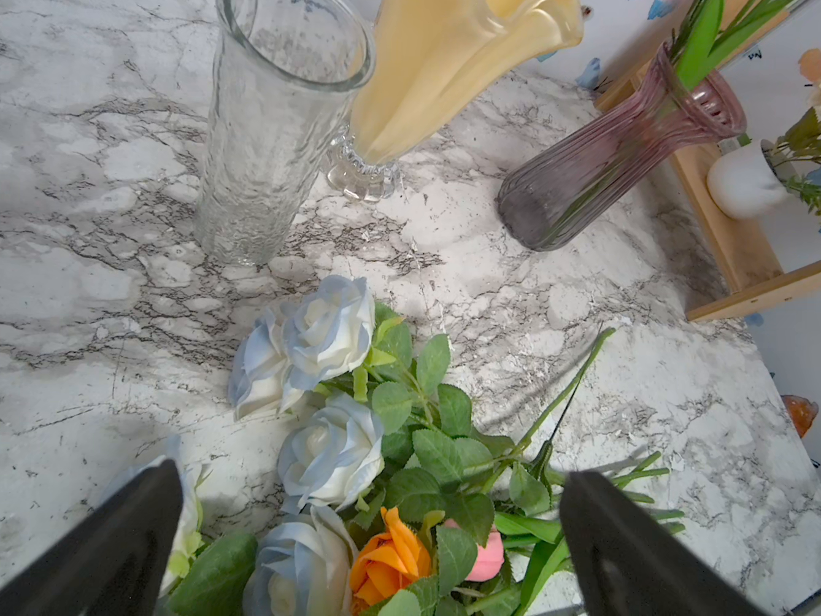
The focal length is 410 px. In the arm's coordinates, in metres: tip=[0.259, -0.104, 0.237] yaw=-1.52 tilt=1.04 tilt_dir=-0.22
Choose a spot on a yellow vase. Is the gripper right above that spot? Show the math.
Yellow vase: at (472, 13)
Spot straight below the gripper: (228, 498)
Error right in the picture ≈ 0.063 m
Error up in the picture ≈ 0.213 m
Picture right, in the arm's axes = (cos(yaw), sin(yaw)) = (cos(-1.52), sin(-1.52)) = (0.051, -0.999)
Picture up, in the arm's axes = (-sin(yaw), cos(yaw)) = (0.999, 0.051)
Move = error right · picture right + error up · picture up = 0.063 · (0.051, -0.999) + 0.213 · (0.999, 0.051) = (0.216, -0.052) m
New position = tip + move = (0.259, -0.104) + (0.216, -0.052) = (0.475, -0.156) m
Length of the move = √(0.216² + (-0.052)²) = 0.222 m
Lined up (within 0.02 m)? 0.222 ≥ 0.02, so no
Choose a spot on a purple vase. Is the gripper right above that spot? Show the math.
Purple vase: at (554, 195)
Spot straight below the gripper: (228, 498)
Error right in the picture ≈ 0.270 m
Error up in the picture ≈ 0.253 m
Picture right, in the arm's axes = (cos(yaw), sin(yaw)) = (cos(-1.52), sin(-1.52)) = (0.051, -0.999)
Picture up, in the arm's axes = (-sin(yaw), cos(yaw)) = (0.999, 0.051)
Move = error right · picture right + error up · picture up = 0.270 · (0.051, -0.999) + 0.253 · (0.999, 0.051) = (0.267, -0.257) m
New position = tip + move = (0.259, -0.104) + (0.267, -0.257) = (0.526, -0.361) m
Length of the move = √(0.267² + (-0.257)²) = 0.371 m
Lined up (within 0.02 m)? 0.371 ≥ 0.02, so no
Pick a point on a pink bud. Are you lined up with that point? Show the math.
Pink bud: at (488, 563)
Spot straight below the gripper: (228, 498)
Error right in the picture ≈ 0.144 m
Error up in the picture ≈ -0.033 m
Picture right, in the arm's axes = (cos(yaw), sin(yaw)) = (cos(-1.52), sin(-1.52)) = (0.051, -0.999)
Picture up, in the arm's axes = (-sin(yaw), cos(yaw)) = (0.999, 0.051)
Move = error right · picture right + error up · picture up = 0.144 · (0.051, -0.999) + (-0.033) · (0.999, 0.051) = (-0.026, -0.146) m
New position = tip + move = (0.259, -0.104) + (-0.026, -0.146) = (0.233, -0.250) m
Length of the move = √((-0.026)² + (-0.146)²) = 0.148 m
Lined up (within 0.02 m)? 0.148 ≥ 0.02, so no
